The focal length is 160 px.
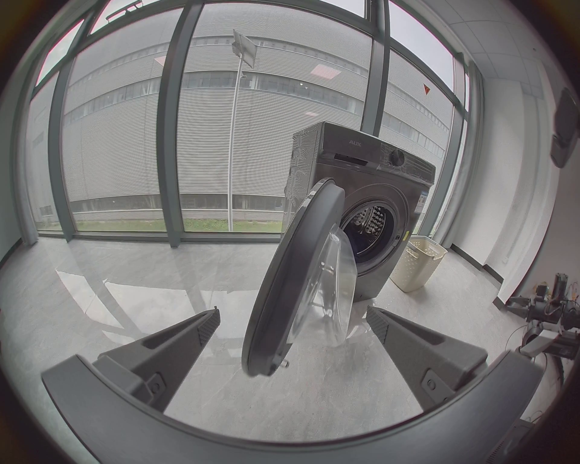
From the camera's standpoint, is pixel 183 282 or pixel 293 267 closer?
pixel 293 267

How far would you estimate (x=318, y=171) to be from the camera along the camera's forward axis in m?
0.441

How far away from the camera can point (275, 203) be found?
127.4 centimetres

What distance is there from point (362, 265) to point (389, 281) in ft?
1.972

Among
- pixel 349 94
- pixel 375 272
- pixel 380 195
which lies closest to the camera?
pixel 380 195

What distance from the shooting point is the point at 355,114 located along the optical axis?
1035 mm

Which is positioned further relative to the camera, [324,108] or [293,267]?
[324,108]

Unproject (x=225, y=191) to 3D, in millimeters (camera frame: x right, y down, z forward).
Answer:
(-488, -308, 1135)

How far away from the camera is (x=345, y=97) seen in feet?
3.132

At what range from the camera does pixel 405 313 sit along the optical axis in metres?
0.790

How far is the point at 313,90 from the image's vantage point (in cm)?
89.2

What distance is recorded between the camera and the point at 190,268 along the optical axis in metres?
0.920

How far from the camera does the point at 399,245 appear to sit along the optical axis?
0.680 metres

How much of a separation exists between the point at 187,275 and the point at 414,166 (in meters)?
1.306

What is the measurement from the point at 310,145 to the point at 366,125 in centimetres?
97.2

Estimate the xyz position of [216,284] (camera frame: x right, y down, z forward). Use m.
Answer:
(-0.431, 0.317, 0.852)

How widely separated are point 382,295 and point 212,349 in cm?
104.6

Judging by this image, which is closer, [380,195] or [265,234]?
[380,195]

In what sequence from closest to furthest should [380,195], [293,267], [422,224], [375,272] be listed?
[293,267], [380,195], [375,272], [422,224]

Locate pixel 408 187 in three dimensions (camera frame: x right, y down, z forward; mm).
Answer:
(481, -177, 523)

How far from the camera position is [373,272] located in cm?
73.6

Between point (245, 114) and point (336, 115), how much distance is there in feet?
2.230

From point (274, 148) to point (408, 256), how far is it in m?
1.232
